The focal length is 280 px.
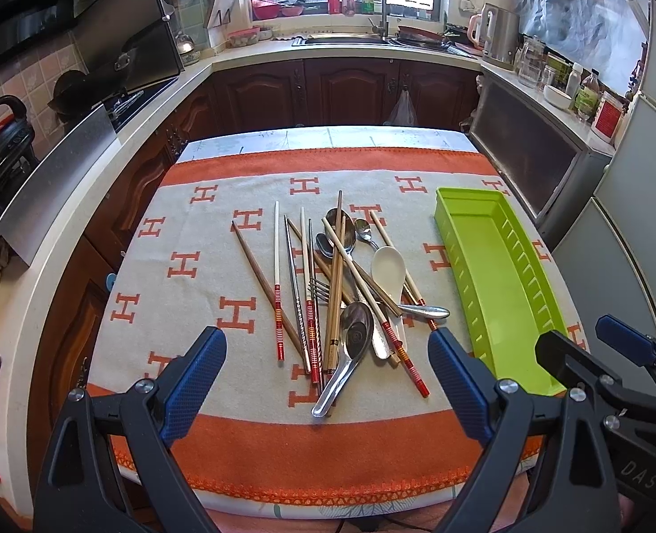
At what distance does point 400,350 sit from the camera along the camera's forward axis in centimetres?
26.3

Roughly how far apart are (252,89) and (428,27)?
1076 millimetres

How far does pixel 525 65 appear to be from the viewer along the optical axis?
1.962ft

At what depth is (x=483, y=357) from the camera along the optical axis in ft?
0.774

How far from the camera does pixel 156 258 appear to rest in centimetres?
34.7

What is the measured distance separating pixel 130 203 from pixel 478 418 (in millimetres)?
631

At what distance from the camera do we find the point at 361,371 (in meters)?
0.262

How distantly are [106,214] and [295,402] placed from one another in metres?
0.460

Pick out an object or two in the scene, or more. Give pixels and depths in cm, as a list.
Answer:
- green tray [536,291]: 27.6 cm

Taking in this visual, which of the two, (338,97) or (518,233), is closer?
(518,233)

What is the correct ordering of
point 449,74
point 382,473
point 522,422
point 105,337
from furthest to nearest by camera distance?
point 449,74 → point 105,337 → point 382,473 → point 522,422

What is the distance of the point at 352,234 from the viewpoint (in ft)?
1.149

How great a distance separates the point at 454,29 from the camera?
0.893 m

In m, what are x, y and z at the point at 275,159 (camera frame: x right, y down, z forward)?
(-0.098, -0.198, 0.473)

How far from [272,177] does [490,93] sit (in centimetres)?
97.1

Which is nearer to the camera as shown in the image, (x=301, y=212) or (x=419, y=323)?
(x=419, y=323)

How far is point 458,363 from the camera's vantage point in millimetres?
87

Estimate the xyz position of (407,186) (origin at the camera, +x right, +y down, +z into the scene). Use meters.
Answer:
(0.130, -0.129, 0.421)
